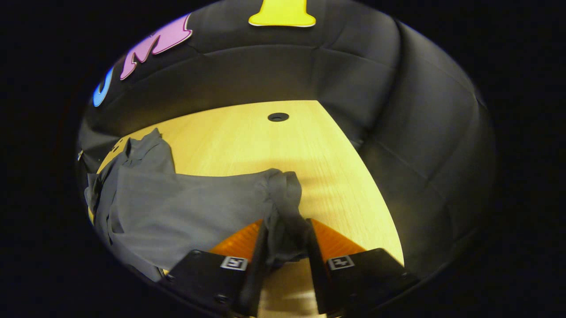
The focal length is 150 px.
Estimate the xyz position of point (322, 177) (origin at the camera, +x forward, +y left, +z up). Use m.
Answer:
(0.198, -0.055, -0.024)

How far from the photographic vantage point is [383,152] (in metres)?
0.387

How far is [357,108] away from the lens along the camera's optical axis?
396 millimetres

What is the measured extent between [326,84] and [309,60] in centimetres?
10.2

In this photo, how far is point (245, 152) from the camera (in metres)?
0.239

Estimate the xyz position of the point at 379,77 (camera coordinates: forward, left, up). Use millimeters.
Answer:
(293, -301, 305)

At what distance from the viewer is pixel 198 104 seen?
0.383 metres

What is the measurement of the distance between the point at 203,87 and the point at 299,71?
0.288 metres

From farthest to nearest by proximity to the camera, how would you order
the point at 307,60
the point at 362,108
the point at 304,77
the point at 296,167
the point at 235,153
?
the point at 362,108
the point at 304,77
the point at 307,60
the point at 235,153
the point at 296,167

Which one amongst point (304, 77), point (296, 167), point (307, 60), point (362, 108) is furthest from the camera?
point (362, 108)

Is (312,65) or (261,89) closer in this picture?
(312,65)

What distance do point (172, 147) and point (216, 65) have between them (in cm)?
27.1

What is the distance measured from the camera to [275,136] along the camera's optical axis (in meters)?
0.267

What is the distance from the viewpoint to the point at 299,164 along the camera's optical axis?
216 mm

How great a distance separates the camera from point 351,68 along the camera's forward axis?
28.4 centimetres

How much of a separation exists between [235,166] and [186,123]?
30.4 centimetres

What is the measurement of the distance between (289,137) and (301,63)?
0.249 metres

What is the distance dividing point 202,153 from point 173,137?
17.5 centimetres

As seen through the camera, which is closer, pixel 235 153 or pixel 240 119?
pixel 235 153

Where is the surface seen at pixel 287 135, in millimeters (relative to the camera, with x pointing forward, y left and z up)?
(268, -6, 59)

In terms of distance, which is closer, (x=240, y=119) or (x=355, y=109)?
(x=240, y=119)

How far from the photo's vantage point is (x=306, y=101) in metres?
0.397

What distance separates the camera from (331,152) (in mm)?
233
